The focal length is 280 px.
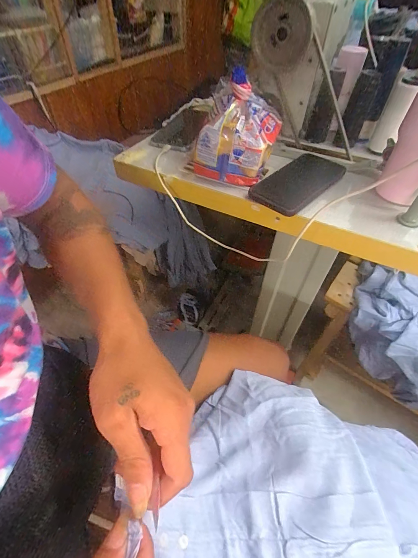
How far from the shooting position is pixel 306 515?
0.991 feet

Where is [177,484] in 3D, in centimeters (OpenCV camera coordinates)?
(-2.4, 15.3, 20.7)

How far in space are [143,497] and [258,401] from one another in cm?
22.8

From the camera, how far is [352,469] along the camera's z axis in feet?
1.103

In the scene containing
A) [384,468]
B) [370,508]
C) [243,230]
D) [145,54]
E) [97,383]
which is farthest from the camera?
[145,54]

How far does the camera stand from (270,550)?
29.0 cm

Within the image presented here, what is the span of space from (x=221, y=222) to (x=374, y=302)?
1.282 ft

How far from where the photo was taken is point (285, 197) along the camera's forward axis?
405mm

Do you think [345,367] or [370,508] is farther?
[345,367]

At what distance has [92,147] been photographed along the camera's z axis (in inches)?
32.37

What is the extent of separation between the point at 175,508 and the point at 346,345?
714 millimetres

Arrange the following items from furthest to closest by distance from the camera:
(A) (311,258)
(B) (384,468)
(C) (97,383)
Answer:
(A) (311,258), (B) (384,468), (C) (97,383)

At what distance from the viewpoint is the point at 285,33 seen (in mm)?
404

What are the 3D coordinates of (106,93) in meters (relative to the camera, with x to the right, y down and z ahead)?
(-0.362, -0.654, 0.981)

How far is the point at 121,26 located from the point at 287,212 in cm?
104.1

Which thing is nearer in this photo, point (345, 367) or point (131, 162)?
point (131, 162)

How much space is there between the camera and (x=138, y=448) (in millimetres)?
216

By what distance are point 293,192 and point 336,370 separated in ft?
2.415

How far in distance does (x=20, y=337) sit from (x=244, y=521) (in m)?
0.311

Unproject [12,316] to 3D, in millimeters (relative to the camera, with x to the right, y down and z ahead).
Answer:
(-193, 37, 273)

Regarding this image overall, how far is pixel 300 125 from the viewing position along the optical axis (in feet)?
1.838

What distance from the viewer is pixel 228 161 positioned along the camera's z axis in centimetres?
41.3

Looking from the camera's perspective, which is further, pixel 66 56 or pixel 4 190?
pixel 66 56
